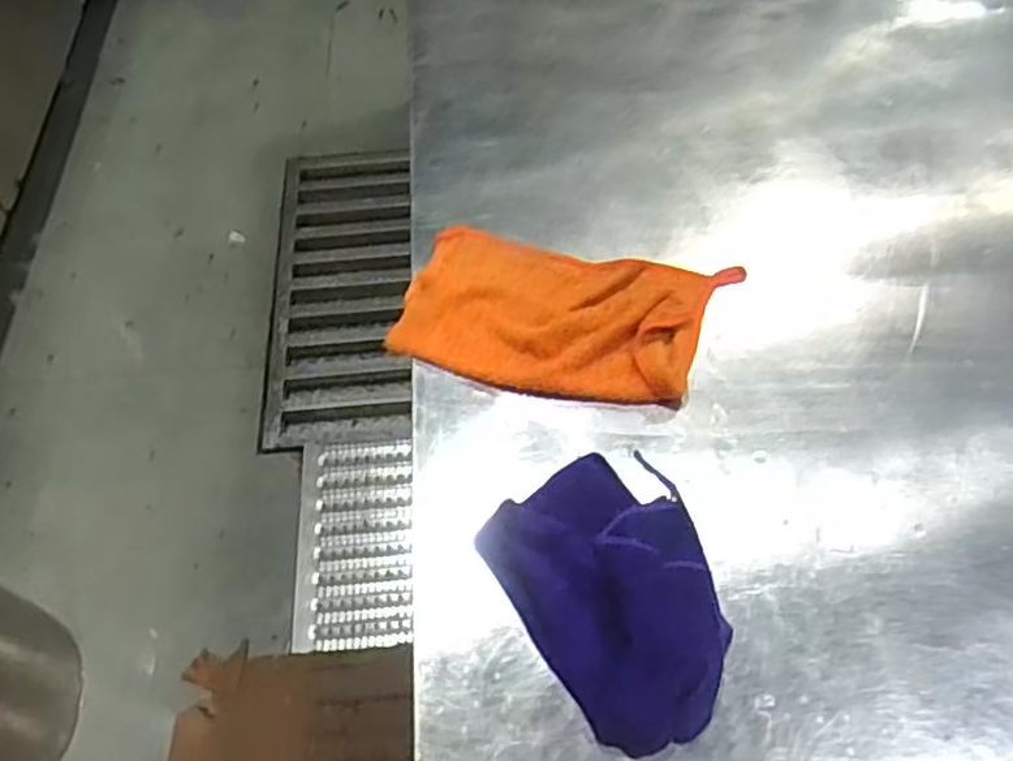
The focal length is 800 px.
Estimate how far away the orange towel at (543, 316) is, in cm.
69.4
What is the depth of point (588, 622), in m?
0.537
